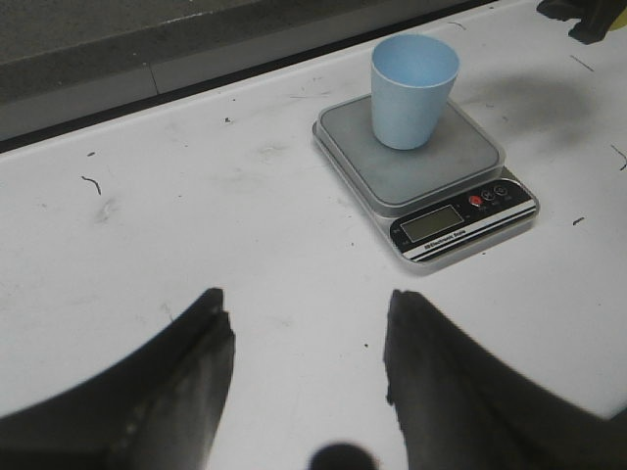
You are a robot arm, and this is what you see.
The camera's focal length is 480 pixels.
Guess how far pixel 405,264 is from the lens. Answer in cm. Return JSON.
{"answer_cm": 42.1}

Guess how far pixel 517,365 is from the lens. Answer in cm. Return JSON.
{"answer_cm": 36.6}

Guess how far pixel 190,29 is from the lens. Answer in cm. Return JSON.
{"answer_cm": 50.5}

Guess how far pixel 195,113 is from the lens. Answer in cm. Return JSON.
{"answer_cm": 54.8}

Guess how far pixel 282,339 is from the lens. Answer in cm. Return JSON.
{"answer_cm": 38.0}

